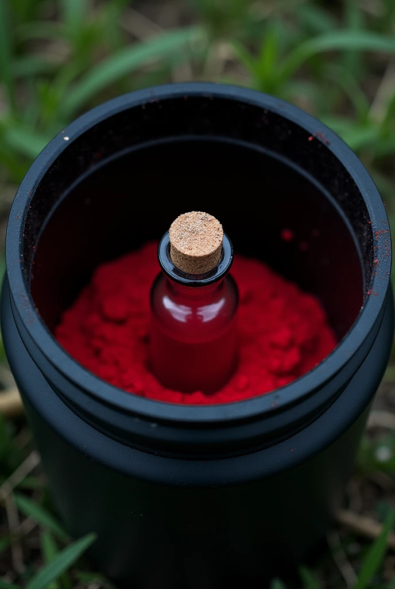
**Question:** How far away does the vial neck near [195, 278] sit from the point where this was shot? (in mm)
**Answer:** 260 mm

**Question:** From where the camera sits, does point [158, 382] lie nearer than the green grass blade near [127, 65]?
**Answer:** yes

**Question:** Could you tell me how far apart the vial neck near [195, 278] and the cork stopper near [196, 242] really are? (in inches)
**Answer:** 0.4 in

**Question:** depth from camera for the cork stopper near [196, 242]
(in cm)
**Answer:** 25.5 cm

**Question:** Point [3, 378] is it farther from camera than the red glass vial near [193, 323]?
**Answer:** yes

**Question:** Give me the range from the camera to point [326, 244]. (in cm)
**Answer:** 30.4 cm

